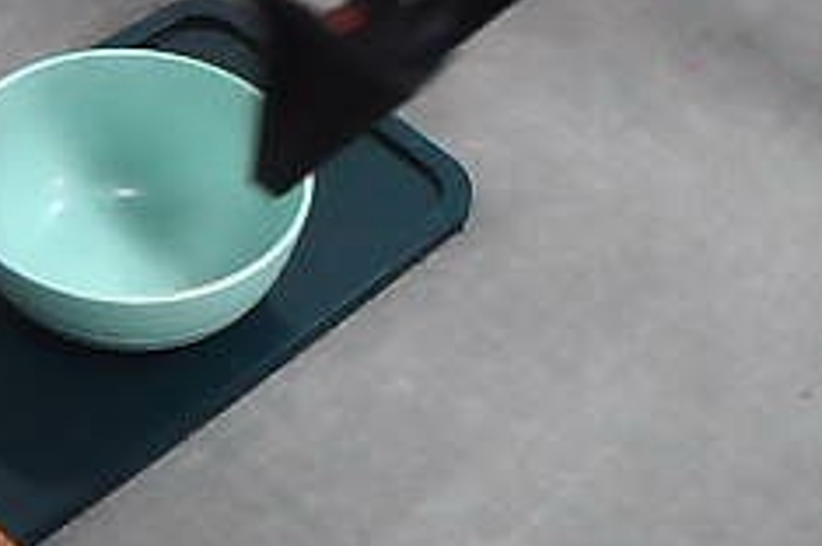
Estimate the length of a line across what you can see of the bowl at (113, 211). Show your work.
True span: about 11.8 cm
Opposite edges: (47, 59), (212, 335)
Apparent span = sqrt((212 - 47)^2 + (335 - 59)^2) = 322 px
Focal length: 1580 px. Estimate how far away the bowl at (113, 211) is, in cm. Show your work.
Distance from the camera = focal length * true span / apparent span = 1580 * 11.8 / 322 = 57.9 cm
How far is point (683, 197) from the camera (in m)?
0.665
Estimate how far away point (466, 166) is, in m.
0.654
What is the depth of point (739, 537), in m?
0.558
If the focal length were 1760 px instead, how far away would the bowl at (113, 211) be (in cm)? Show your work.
Distance from the camera = focal length * true span / apparent span = 1760 * 11.8 / 322 = 64.5 cm
